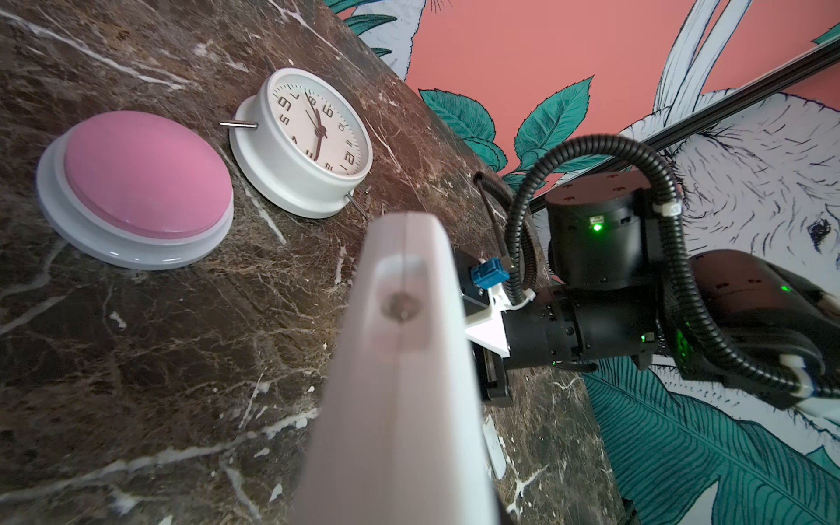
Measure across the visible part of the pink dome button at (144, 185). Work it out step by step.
Physical size ≈ 6.8 cm
Endpoints: (130, 232), (165, 118)
Apparent size = sqrt((165 - 130)^2 + (232 - 118)^2) = 119 px
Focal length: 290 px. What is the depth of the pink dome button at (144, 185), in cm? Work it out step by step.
Depth = focal length * physical size / apparent size = 290 * 6.8 / 119 = 16.6 cm
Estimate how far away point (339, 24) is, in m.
0.438
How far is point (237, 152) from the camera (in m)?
0.227
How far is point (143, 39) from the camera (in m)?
0.215
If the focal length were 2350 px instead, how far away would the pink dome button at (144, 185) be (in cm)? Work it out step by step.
Depth = focal length * physical size / apparent size = 2350 * 6.8 / 119 = 134.3 cm
